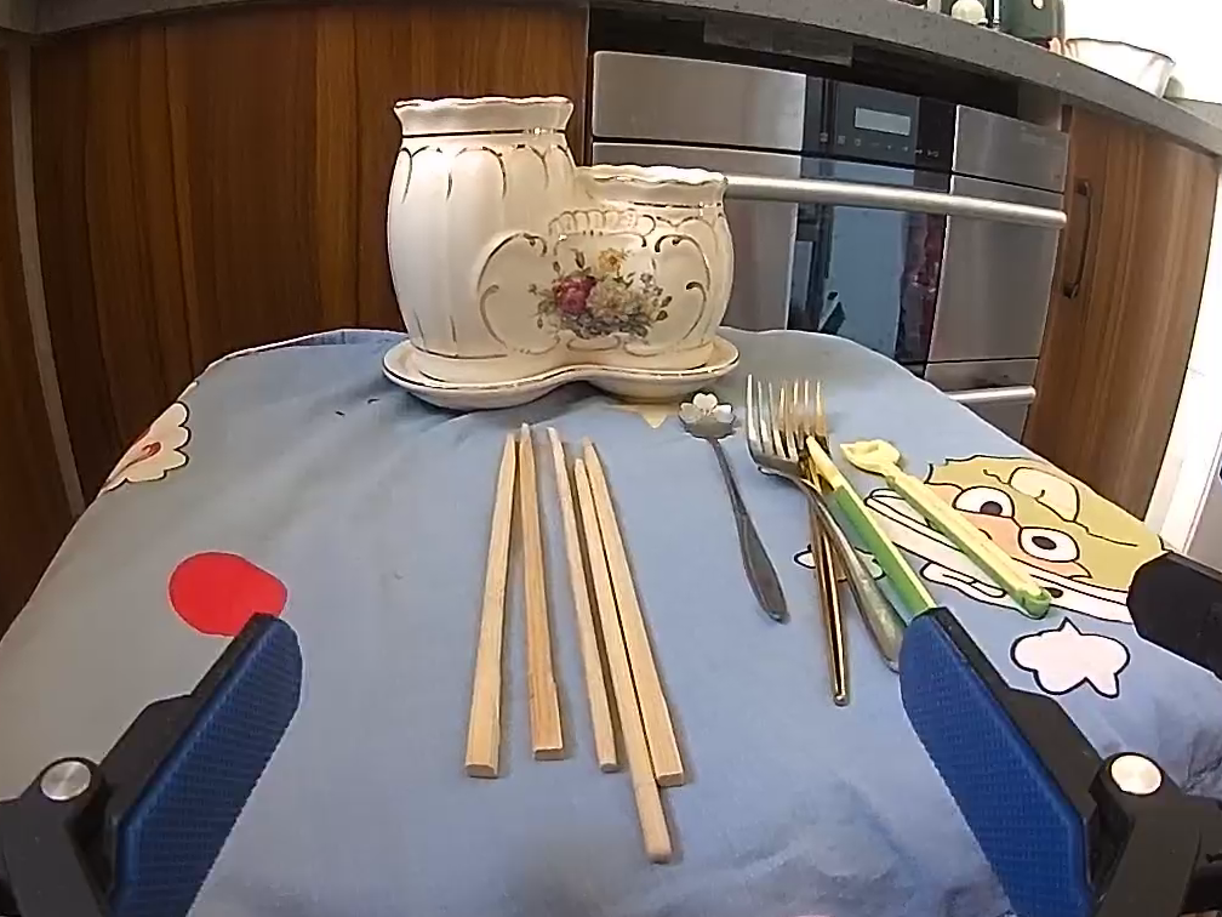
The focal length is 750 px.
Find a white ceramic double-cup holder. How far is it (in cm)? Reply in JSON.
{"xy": [560, 265], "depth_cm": 33.9}
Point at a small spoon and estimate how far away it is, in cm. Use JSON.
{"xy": [741, 501], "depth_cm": 29.2}
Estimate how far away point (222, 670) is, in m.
0.090
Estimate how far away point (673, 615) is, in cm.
21.9
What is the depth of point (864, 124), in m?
0.649
